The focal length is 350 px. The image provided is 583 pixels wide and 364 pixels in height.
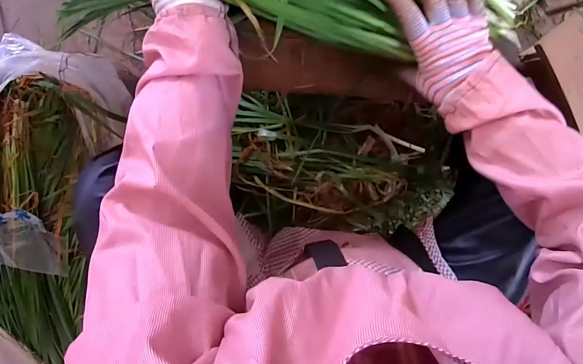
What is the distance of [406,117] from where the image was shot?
0.541 meters

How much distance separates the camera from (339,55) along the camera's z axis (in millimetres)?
377

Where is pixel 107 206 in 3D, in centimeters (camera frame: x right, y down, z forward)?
(-15.7, 2.3, 27.1)

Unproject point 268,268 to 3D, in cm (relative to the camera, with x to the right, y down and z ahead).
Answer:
(-3.0, 11.1, 44.3)

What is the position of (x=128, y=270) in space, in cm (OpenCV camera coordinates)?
(-11.9, 6.5, 23.2)

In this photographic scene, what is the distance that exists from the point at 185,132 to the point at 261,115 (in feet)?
1.064

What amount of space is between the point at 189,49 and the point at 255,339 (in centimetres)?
24.2

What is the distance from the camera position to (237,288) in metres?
0.289

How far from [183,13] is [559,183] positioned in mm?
368

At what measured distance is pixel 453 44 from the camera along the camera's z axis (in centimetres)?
28.5

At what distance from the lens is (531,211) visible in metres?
0.288

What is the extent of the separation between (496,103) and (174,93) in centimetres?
28.2

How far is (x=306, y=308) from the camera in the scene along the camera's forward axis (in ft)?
0.800

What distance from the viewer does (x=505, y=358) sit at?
7.00 inches

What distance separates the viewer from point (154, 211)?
0.900 ft

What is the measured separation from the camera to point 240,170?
609mm
